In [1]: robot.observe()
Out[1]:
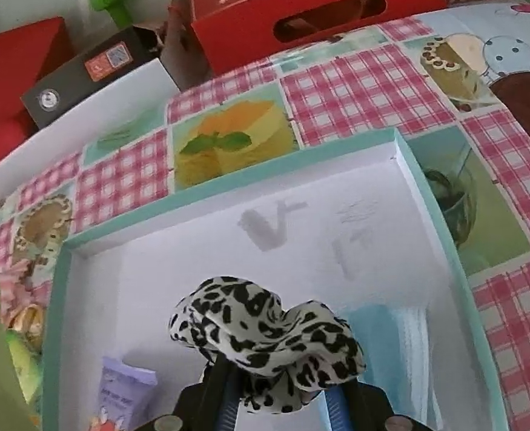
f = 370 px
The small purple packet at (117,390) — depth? ~21 cm
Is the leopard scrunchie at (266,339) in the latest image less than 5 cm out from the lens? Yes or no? No
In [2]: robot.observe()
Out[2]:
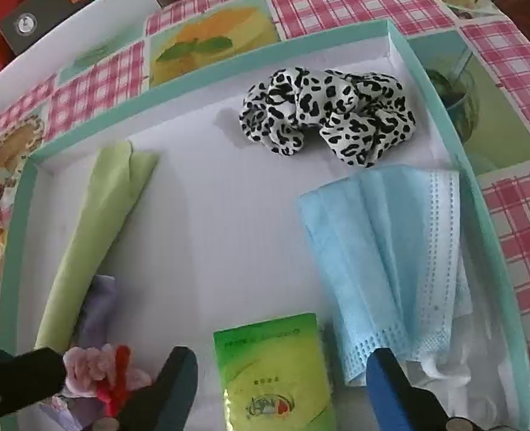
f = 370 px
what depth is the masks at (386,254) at ~15 cm
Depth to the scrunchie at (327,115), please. ~18 cm
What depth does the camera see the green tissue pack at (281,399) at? ~13 cm
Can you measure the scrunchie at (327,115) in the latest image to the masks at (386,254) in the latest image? ~7 cm
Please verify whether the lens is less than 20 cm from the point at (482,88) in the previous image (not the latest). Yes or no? No
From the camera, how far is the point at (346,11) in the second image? ~26 cm
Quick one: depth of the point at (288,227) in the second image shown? ~19 cm
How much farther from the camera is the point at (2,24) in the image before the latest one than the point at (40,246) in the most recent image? 29 cm
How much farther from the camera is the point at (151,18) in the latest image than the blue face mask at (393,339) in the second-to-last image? 17 cm
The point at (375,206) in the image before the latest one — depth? ~24 cm
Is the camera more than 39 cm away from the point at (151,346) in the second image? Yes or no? No
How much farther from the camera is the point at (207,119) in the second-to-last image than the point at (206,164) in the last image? 13 cm
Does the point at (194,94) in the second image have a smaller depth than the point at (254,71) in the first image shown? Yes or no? Yes
